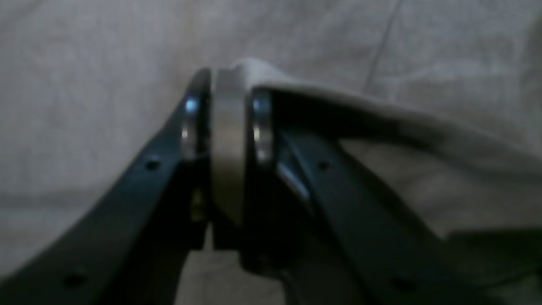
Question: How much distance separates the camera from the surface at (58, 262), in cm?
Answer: approximately 5.9 centimetres

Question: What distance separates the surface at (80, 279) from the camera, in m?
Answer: approximately 0.058 metres

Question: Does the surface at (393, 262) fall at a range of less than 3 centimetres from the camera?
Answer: no

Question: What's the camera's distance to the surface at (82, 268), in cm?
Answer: approximately 5.8 centimetres

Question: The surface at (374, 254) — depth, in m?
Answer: approximately 0.064 metres

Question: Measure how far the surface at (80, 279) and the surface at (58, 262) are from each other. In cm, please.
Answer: approximately 0.5 centimetres

